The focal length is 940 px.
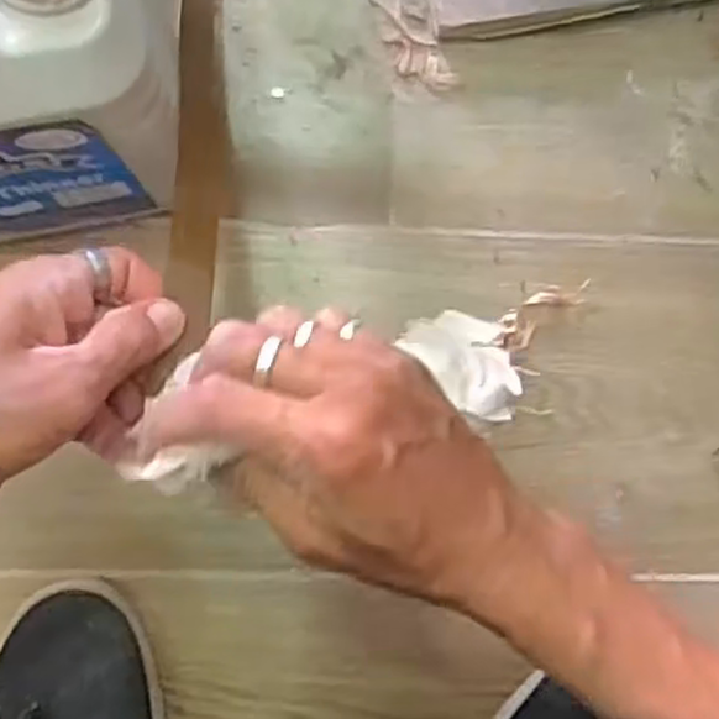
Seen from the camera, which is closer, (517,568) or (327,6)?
(517,568)

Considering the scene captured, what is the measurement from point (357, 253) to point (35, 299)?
0.256 m

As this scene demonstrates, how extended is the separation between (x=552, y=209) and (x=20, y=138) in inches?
11.80

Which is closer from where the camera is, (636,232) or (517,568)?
(517,568)

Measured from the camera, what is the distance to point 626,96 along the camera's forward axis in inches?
21.83

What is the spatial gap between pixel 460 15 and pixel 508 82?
49 millimetres

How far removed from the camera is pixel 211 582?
54.5 centimetres

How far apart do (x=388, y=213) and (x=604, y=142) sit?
13.7 cm

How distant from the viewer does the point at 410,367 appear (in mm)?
341

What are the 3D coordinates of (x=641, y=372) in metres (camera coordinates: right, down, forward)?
(0.168, 0.008, 0.552)

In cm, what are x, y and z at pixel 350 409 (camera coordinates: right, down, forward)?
(-0.3, 1.6, 30.7)

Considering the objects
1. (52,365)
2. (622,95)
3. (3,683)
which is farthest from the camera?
(622,95)

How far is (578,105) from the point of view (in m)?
0.547

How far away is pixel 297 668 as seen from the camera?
54.4 centimetres

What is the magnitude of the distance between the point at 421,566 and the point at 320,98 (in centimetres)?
33.4

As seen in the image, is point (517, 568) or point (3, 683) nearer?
point (517, 568)

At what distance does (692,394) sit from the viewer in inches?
21.68

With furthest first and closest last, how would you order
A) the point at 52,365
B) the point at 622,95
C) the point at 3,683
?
the point at 622,95 > the point at 3,683 > the point at 52,365

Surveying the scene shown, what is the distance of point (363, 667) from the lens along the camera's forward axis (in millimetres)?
545

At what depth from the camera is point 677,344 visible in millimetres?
552

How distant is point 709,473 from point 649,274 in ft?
0.401

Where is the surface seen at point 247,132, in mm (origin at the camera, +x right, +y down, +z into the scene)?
(-66, -134, 550)

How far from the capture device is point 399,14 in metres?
0.557
